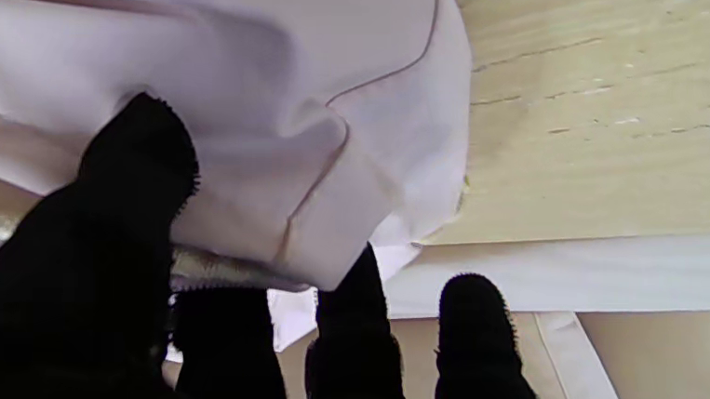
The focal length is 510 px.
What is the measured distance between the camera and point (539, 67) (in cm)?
22.0

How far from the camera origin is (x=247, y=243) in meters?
0.118

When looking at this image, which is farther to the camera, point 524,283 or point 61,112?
point 524,283

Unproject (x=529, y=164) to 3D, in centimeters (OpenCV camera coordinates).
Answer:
(9.9, -2.2, 32.4)

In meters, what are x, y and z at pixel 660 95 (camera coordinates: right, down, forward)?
(0.126, -0.045, 0.241)

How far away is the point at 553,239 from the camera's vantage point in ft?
1.635

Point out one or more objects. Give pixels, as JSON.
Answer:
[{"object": "fabric", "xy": [142, 13]}]

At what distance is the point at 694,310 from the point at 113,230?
1.541 ft

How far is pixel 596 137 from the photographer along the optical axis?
11.15 inches

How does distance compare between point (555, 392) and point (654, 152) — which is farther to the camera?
point (555, 392)

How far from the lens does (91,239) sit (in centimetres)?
6.4

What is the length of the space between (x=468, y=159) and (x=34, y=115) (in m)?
0.248

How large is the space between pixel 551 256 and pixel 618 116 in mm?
258

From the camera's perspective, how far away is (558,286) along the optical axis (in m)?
0.487

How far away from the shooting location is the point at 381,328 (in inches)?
5.25

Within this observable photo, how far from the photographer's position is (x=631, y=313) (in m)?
0.456

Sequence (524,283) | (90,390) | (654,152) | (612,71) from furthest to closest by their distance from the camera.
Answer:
(524,283)
(654,152)
(612,71)
(90,390)

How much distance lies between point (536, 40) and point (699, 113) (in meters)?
0.102
